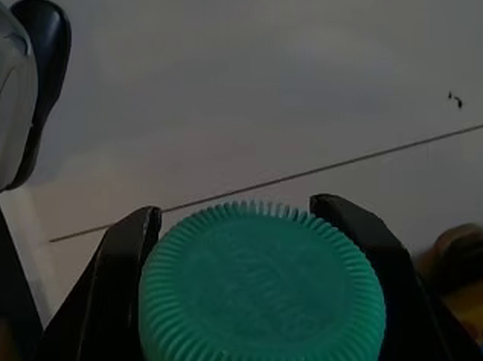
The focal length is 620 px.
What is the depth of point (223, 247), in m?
0.072
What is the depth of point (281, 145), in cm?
64.4
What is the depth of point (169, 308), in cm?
6.6
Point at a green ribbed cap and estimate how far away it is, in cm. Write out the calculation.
Location: (262, 311)
Opposite edges: (140, 334), (383, 334)
Apparent span = 383 - 140 = 243 px
Real span ≈ 2.6 cm
Depth = focal length * real span / apparent span = 620 * 2.6 / 243 = 6.6 cm
